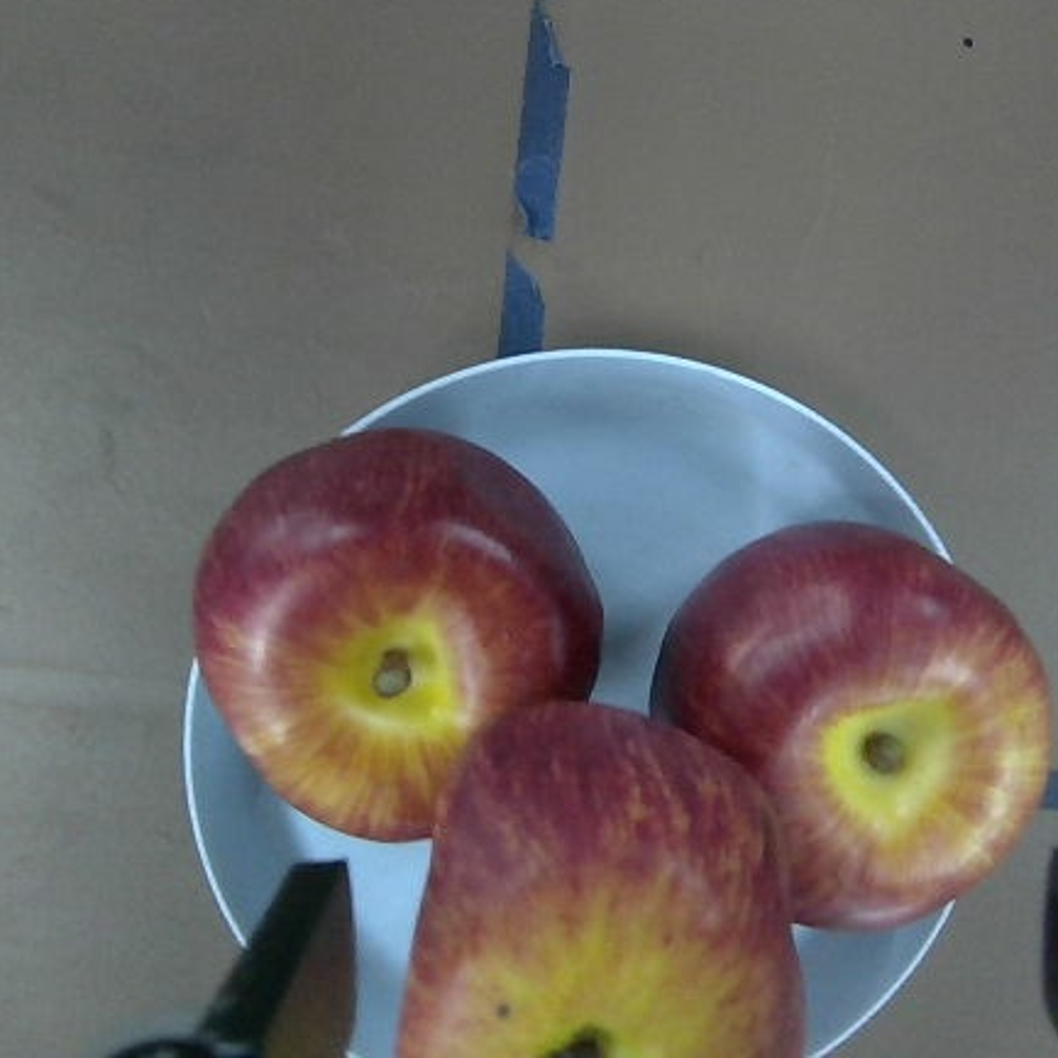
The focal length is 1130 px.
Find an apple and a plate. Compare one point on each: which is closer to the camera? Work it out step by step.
Apple: pixel (394, 592), depth ≈ 19.5 cm
Plate: pixel (665, 458), depth ≈ 26.0 cm
Comparison: 19.5 < 26.0
Closer to the camera: apple
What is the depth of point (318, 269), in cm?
25.9
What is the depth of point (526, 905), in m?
0.148
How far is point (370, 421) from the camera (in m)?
0.243
